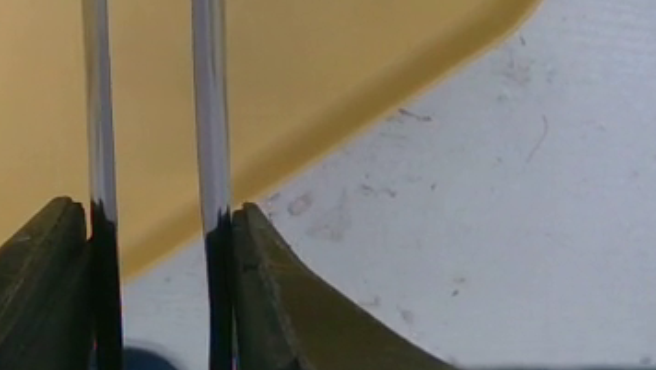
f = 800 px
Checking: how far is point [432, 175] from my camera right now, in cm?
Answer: Point [432, 175] sits about 28.9 cm away.
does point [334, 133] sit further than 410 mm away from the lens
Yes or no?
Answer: No
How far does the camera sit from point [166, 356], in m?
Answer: Point [166, 356] sits about 0.313 m away.
